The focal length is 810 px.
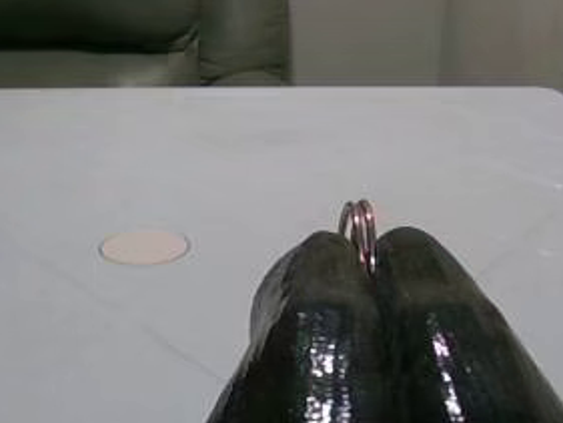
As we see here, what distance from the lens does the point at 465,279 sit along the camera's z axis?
0.274ft

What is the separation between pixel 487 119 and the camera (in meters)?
0.771

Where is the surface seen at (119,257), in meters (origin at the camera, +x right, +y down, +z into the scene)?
(-0.089, 0.025, 0.449)

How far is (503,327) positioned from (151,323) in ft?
1.054

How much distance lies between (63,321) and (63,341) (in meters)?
0.018

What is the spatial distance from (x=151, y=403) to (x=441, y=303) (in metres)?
0.267

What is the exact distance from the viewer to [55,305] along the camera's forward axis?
397 millimetres

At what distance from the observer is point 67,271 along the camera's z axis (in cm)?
43.3

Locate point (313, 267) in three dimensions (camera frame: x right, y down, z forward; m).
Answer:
(0.003, 0.006, 0.083)

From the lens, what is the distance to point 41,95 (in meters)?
0.869

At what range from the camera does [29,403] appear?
32.2cm

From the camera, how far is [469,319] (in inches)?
2.82

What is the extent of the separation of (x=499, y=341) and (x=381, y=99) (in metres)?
0.775

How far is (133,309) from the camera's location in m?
0.396

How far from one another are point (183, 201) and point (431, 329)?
465 millimetres

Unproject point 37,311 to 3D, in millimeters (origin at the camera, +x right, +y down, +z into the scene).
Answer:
(-117, 48, 393)

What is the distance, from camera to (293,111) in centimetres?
82.2
